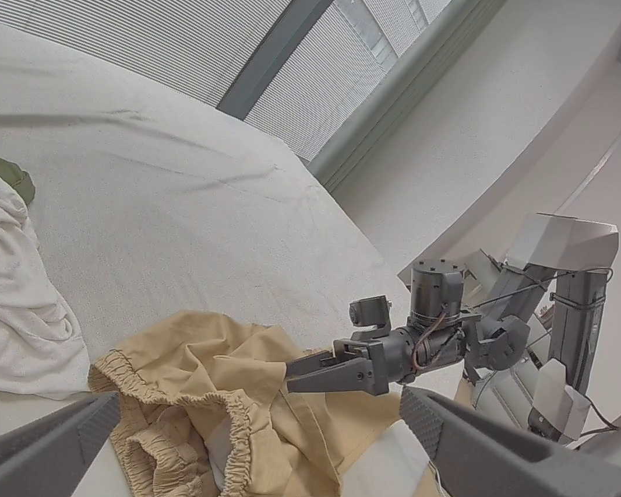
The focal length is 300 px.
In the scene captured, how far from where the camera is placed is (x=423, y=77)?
188.4cm

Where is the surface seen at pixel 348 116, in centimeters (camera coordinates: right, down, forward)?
(26.8, -86.7, 192.1)

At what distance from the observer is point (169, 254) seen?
1.372 feet

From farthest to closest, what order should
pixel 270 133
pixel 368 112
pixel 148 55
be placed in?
pixel 368 112 → pixel 270 133 → pixel 148 55

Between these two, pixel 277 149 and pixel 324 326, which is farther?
pixel 277 149

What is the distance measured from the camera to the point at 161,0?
860 mm

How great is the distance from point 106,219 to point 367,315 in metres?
0.372

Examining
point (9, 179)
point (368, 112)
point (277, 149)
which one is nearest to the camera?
point (9, 179)

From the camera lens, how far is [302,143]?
1868 millimetres

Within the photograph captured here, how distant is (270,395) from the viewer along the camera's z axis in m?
0.303

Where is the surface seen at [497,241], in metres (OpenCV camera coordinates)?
(1.584, -0.051, 2.404)

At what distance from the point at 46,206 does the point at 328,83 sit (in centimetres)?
166.9

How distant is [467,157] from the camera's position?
1.962 metres

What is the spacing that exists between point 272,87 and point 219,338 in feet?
4.736

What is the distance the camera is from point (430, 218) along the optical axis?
2092 mm

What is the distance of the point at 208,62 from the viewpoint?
1209mm

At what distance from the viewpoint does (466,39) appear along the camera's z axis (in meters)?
1.815

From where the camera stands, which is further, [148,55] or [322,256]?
[148,55]

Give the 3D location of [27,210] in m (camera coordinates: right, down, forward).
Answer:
(-0.346, -0.047, 0.270)

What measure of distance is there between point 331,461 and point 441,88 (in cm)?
236.5

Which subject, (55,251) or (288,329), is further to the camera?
(288,329)

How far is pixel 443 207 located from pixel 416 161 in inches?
14.60

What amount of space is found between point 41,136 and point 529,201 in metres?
2.966
